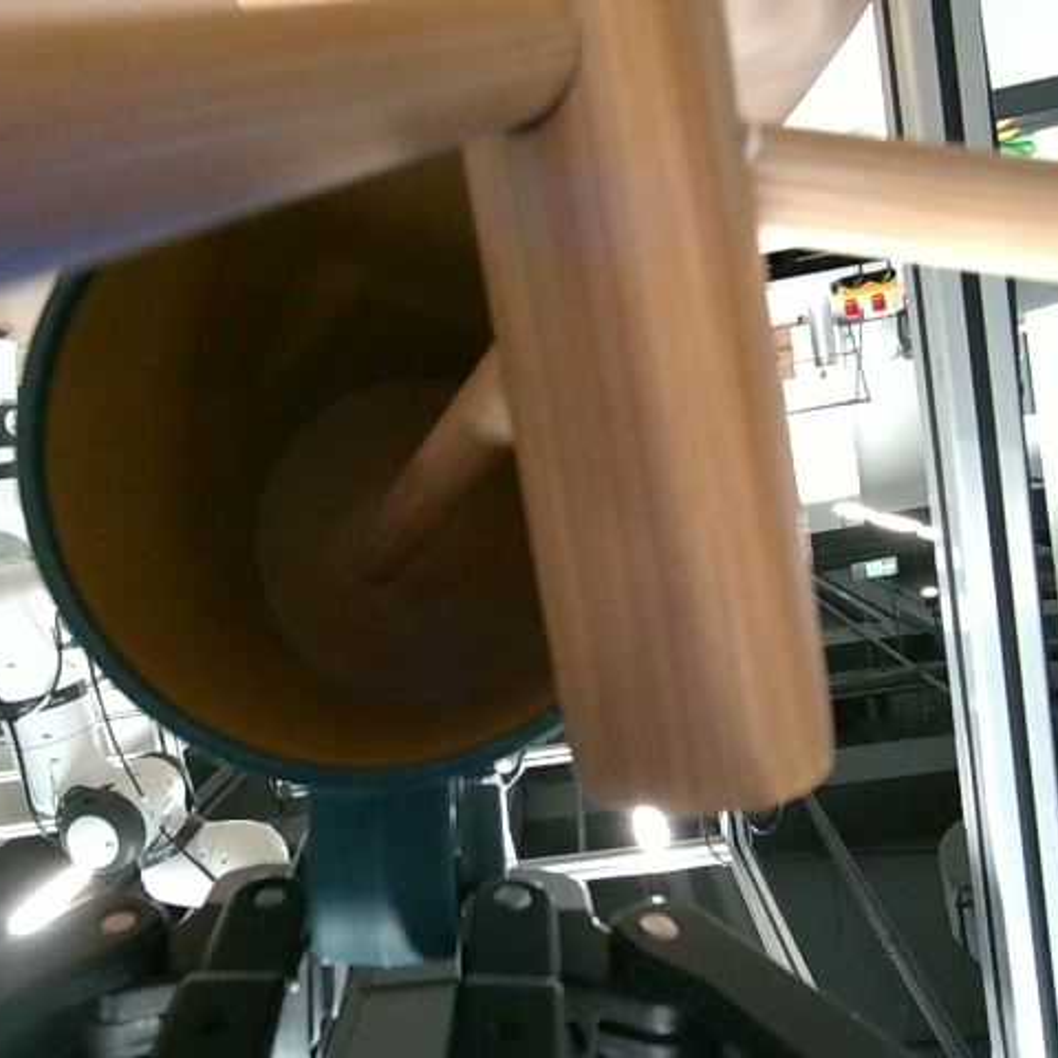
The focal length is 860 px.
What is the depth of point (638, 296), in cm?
6.8
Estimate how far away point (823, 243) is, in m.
0.07
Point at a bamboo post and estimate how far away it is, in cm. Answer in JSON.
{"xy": [618, 236], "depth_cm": 6.7}
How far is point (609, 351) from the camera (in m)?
0.07
